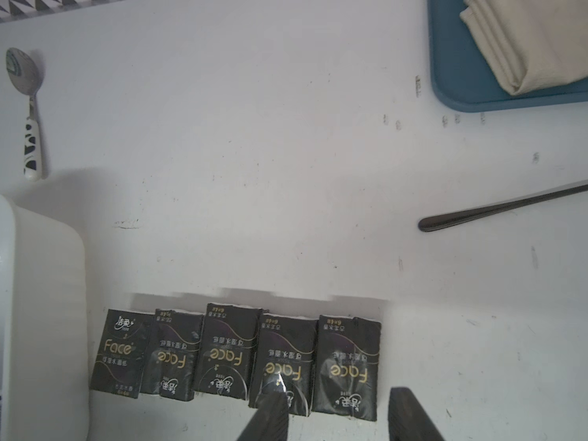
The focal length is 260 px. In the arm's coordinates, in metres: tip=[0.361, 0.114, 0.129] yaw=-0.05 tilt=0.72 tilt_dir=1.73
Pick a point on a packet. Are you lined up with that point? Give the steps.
Packet: at (347, 336)
Spot straight below the gripper: (345, 358)
Gap right in the picture ≈ 0.001 m
Gap up in the picture ≈ 0.013 m
Picture right, in the arm's axes = (cos(yaw), sin(yaw)) = (cos(-0.05), sin(-0.05)) = (0.999, -0.050)
Picture up, in the arm's axes = (-sin(yaw), cos(yaw)) = (0.050, 0.999)
Move = gap right * picture right + gap up * picture up = 0.001 * (0.999, -0.050) + 0.013 * (0.050, 0.999) = (0.002, 0.013) m
New position = tip + move = (0.361, 0.114) + (0.002, 0.013) = (0.363, 0.127) m
Distance to move = sqrt(0.002^2 + 0.013^2) = 0.013 m
Lined up (within 0.02 m)? 0.013 < 0.02, so yes
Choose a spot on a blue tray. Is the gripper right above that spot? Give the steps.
Blue tray: at (466, 86)
Spot straight below the gripper: (345, 358)
Gap right in the picture ≈ 0.101 m
Gap up in the picture ≈ 0.196 m
Picture right, in the arm's axes = (cos(yaw), sin(yaw)) = (cos(-0.05), sin(-0.05)) = (0.999, -0.050)
Picture up, in the arm's axes = (-sin(yaw), cos(yaw)) = (0.050, 0.999)
Move = gap right * picture right + gap up * picture up = 0.101 * (0.999, -0.050) + 0.196 * (0.050, 0.999) = (0.111, 0.191) m
New position = tip + move = (0.361, 0.114) + (0.111, 0.191) = (0.472, 0.305) m
Distance to move = sqrt(0.111^2 + 0.191^2) = 0.221 m
Lined up (within 0.02 m)? 0.221 >= 0.02, so no
